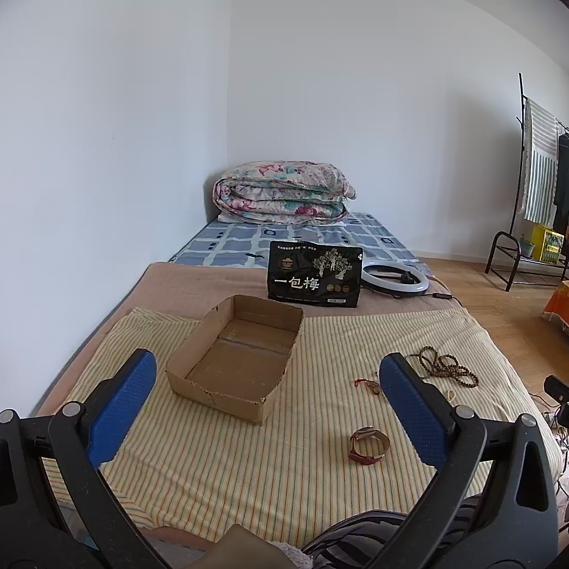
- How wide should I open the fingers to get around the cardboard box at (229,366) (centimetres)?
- It's about 18.4 centimeters across.
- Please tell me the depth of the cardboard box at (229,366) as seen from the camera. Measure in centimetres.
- Its depth is about 46.6 centimeters.
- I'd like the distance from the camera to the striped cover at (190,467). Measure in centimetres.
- Close to 28.8 centimeters.
